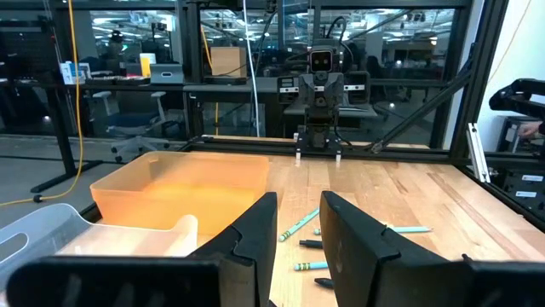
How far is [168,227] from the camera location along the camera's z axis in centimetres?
41.9

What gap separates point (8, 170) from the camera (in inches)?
105.00

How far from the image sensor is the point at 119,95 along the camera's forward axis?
3240 mm

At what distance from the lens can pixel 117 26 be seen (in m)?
3.279

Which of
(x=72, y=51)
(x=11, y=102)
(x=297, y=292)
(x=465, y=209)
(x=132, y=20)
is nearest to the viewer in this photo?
(x=297, y=292)

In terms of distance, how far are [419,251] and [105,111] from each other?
3905mm

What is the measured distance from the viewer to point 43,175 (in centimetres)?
258.8

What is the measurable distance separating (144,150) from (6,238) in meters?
3.189

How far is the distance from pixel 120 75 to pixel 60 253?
211.6cm

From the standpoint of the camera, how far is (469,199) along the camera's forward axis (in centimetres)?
53.9

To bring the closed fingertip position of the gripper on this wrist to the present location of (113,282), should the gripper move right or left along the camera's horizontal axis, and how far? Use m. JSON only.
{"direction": "left", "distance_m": 0.031}

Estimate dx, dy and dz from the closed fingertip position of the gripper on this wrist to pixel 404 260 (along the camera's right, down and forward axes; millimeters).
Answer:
(16, 2, -54)

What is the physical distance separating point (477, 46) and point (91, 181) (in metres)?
2.898

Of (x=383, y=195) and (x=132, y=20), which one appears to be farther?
(x=132, y=20)

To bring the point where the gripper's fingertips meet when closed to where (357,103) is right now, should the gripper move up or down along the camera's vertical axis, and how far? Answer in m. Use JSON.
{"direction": "up", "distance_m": 0.128}

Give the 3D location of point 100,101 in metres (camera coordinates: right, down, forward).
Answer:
(-2.085, -0.647, 3.270)

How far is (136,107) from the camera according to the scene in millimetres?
3276

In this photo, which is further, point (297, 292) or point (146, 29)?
point (146, 29)

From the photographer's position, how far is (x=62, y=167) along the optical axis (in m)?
2.775

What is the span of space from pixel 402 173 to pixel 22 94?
4.566 metres

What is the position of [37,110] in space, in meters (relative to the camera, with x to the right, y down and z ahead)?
(-3.095, -0.592, 3.541)

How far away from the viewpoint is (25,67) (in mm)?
1907

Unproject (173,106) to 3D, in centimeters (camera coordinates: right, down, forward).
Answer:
(-123.8, -60.6, 334.5)

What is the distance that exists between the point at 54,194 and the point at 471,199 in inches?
110.10

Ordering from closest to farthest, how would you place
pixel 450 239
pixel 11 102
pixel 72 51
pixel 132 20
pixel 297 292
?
pixel 297 292, pixel 450 239, pixel 72 51, pixel 132 20, pixel 11 102

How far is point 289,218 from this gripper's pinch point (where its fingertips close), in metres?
0.365

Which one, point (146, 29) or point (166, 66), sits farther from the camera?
point (146, 29)
